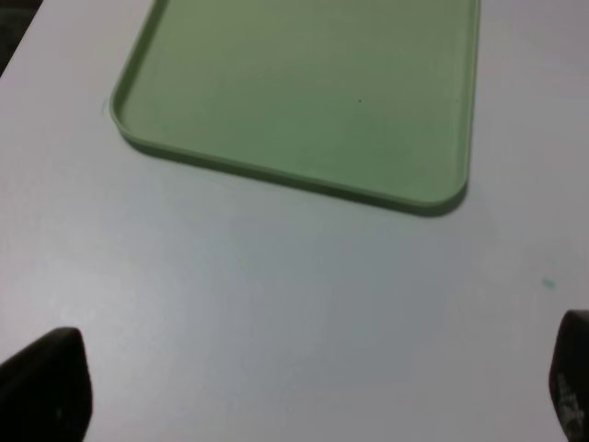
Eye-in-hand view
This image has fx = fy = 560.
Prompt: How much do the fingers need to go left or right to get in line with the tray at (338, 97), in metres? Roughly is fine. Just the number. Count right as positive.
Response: 0.03

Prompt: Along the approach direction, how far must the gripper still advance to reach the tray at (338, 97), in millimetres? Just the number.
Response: 357

